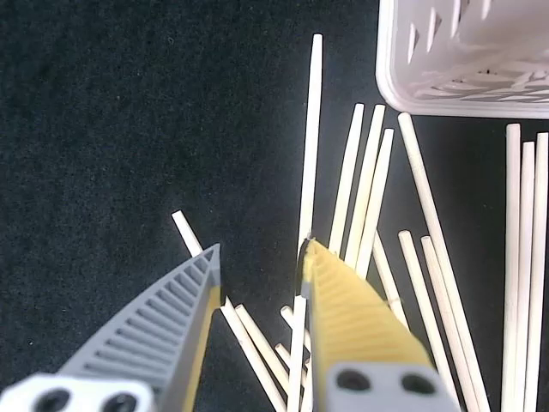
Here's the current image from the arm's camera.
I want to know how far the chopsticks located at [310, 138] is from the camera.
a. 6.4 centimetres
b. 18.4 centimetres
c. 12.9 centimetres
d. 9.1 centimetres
b
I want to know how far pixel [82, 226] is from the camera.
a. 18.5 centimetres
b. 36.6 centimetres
a
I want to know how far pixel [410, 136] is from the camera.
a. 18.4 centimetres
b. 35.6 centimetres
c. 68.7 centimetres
a
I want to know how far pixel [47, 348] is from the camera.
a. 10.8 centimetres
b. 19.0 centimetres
b
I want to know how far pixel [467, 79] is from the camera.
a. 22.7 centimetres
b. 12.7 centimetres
b
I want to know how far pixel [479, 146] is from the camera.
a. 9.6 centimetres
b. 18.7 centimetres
b
